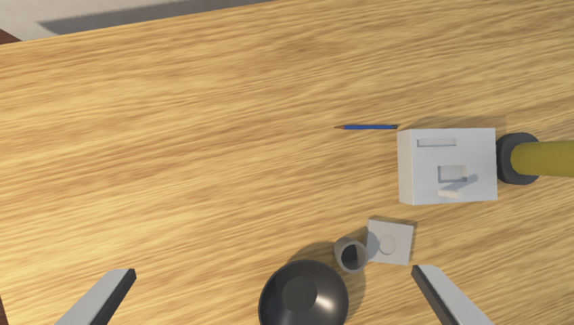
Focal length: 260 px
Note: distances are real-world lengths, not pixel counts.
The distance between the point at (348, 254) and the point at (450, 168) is 207 mm.
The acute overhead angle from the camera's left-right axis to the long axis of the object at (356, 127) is 2°.
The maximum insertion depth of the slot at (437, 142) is 5 mm.
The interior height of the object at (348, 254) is 30 mm.
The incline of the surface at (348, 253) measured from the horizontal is 0°.
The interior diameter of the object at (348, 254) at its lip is 37 mm.
